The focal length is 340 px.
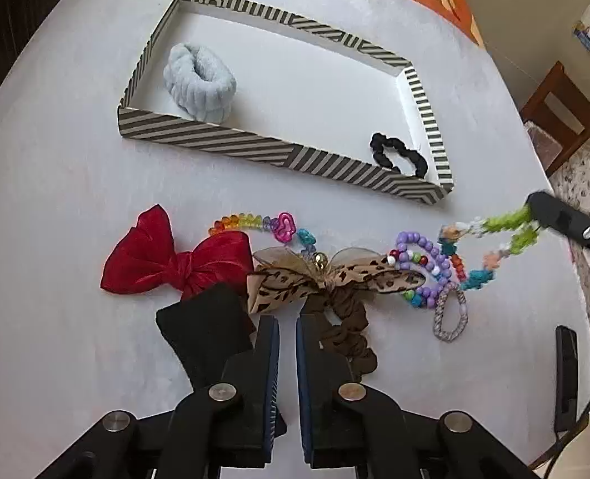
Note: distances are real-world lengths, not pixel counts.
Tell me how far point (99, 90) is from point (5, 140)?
101 millimetres

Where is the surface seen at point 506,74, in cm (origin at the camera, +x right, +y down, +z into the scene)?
(75.1, -58.2, 93.6)

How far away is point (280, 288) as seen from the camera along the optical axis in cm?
21.2

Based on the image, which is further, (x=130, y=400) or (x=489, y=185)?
(x=489, y=185)

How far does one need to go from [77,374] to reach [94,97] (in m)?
0.235

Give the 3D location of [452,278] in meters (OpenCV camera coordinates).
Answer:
(0.165, 0.041, 0.331)

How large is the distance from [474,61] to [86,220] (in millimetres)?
696

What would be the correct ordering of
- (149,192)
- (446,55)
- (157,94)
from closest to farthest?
(149,192), (157,94), (446,55)

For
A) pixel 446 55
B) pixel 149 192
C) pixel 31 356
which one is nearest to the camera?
pixel 31 356

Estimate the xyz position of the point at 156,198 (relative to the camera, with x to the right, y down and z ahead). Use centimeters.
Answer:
(-10.5, -3.1, 24.5)

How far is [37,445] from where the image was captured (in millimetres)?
143

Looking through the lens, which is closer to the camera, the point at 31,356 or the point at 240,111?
the point at 31,356

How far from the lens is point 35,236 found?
195 millimetres

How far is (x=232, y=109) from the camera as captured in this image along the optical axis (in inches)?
12.11

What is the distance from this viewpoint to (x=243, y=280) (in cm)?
21.4

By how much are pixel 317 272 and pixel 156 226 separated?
0.387ft

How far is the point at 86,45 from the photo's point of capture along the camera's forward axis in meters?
0.270

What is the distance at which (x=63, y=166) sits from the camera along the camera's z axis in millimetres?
222

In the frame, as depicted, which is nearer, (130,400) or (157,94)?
(130,400)

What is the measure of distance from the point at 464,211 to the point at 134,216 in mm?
364

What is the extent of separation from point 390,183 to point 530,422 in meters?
0.350

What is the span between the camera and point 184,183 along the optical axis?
10.20 inches

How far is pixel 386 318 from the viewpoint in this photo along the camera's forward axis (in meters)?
0.281
